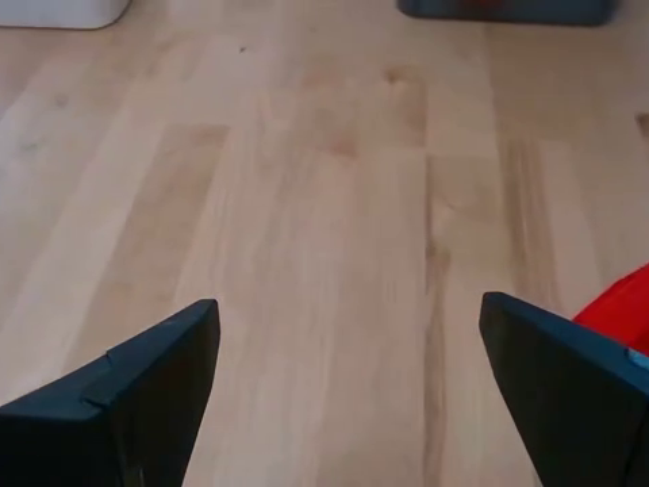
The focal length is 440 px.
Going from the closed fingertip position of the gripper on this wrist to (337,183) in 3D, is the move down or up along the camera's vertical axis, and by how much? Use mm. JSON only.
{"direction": "up", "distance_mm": 59}

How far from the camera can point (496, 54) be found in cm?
35.2

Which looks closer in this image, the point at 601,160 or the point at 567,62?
the point at 601,160

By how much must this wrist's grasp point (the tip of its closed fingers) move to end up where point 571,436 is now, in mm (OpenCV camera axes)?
(38, 13, -33)

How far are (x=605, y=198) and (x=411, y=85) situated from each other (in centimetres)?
15.1

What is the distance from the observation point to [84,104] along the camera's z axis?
0.334m

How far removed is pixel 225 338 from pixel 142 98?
0.716ft

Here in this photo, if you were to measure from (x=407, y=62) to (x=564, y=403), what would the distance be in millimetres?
321

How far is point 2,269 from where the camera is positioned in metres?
0.252

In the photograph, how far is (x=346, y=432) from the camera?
0.199 m

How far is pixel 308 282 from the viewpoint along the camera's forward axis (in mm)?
242

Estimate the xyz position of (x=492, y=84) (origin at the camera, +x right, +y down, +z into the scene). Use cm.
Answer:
(12.4, -11.8, 33.1)

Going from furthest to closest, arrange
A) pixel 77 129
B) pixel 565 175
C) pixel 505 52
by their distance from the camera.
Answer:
pixel 505 52 → pixel 77 129 → pixel 565 175

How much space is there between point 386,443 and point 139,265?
165 mm

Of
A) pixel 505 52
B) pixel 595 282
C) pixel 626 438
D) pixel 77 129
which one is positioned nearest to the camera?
pixel 626 438

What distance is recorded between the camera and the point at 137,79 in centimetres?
35.0

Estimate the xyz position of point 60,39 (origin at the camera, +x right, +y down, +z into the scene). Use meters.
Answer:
(-0.240, -0.185, 0.384)

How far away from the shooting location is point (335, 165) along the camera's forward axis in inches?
11.45

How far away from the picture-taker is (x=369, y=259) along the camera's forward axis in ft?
0.821

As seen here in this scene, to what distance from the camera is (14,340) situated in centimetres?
22.7

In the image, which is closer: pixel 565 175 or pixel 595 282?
pixel 595 282

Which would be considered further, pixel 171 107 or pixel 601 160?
pixel 171 107

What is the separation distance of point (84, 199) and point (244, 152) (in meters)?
0.110

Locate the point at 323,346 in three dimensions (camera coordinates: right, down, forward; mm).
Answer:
(-1, 52, 222)

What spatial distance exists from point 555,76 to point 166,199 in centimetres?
29.5

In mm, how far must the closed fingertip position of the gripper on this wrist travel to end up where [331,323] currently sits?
121

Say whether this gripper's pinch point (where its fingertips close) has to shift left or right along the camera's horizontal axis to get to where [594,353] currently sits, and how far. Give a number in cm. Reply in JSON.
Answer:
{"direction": "right", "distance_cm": 4.0}
